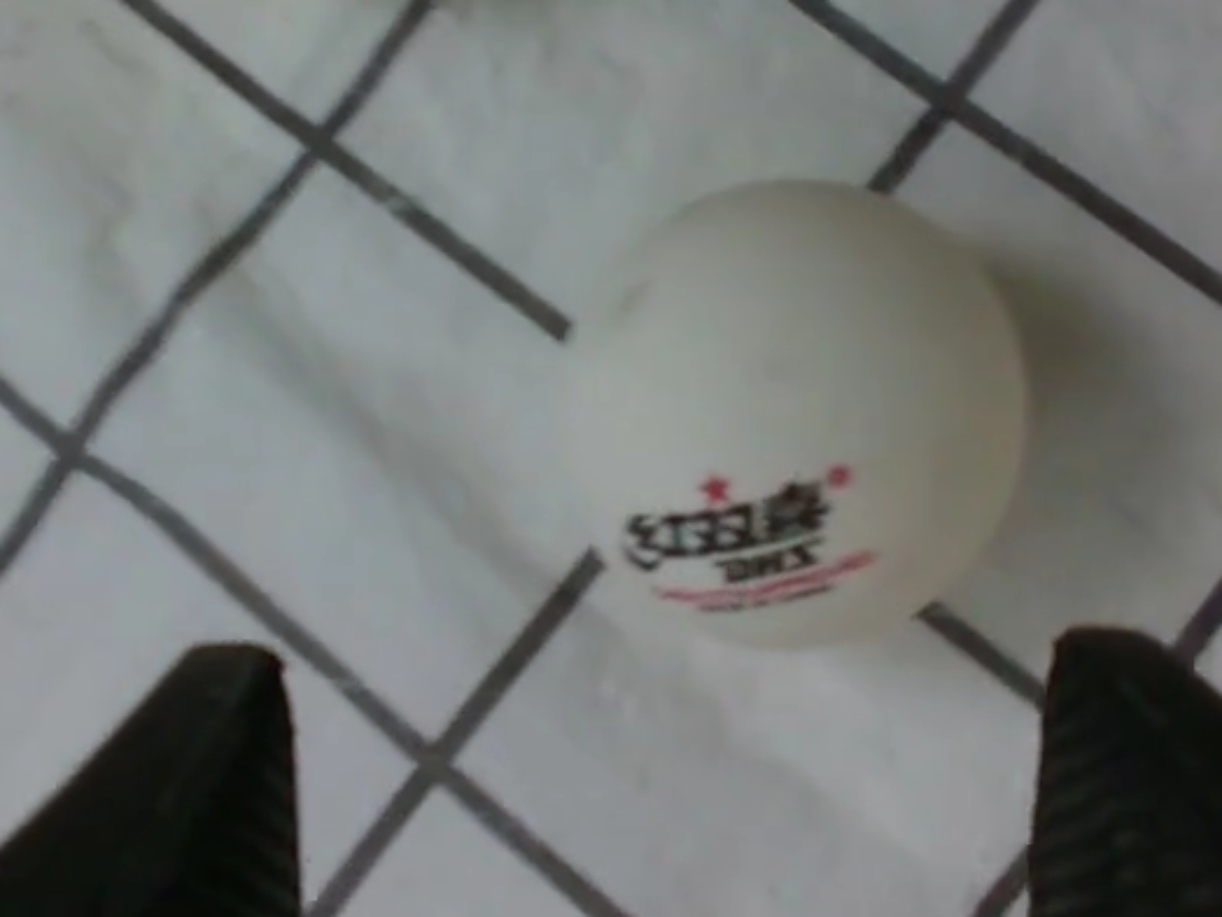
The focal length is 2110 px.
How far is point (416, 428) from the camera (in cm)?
20.6
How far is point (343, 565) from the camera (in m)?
0.204
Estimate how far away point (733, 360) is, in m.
0.167
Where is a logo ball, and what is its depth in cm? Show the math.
Location: (794, 411)
Edge pixels: (556, 415), (1029, 415)
Size in the image = 1029 - 556 = 473 px
True size: about 3.9 cm
Distance = focal length * true size / size in the image = 2110 * 3.9 / 473 = 17.4 cm
